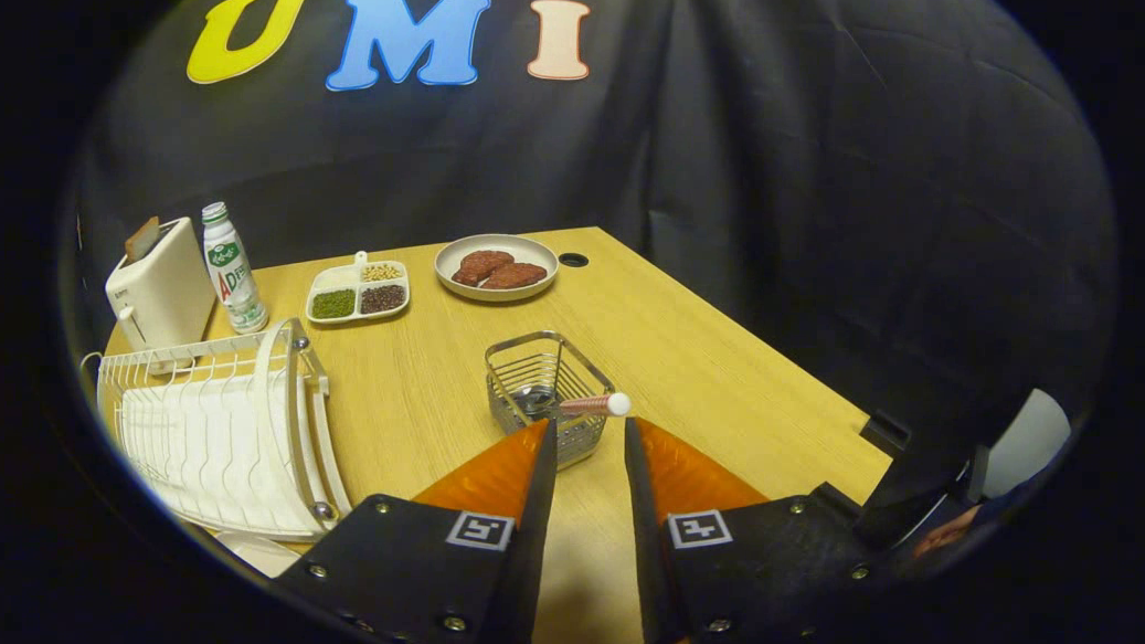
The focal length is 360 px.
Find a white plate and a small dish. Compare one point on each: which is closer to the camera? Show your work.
White plate: at (530, 253), depth: about 64.0 cm
Small dish: at (345, 277), depth: about 47.7 cm
Depths: 47.7 < 64.0
Closer to the camera: small dish
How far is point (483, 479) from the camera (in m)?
0.09
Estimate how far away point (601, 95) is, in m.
0.84
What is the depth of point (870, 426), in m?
0.29
